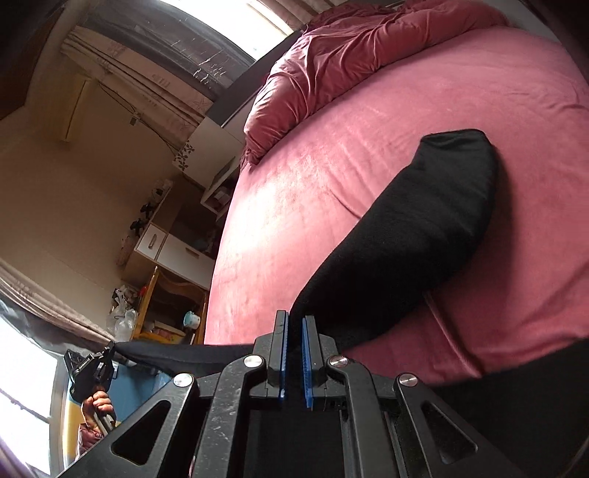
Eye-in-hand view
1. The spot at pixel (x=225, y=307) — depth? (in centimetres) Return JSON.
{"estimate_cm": 57.9}
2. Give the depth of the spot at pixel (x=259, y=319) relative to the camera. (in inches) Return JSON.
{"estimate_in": 17.6}
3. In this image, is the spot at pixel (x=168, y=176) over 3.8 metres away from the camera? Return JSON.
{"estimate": false}
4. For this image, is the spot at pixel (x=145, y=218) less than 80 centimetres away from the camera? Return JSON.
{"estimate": false}
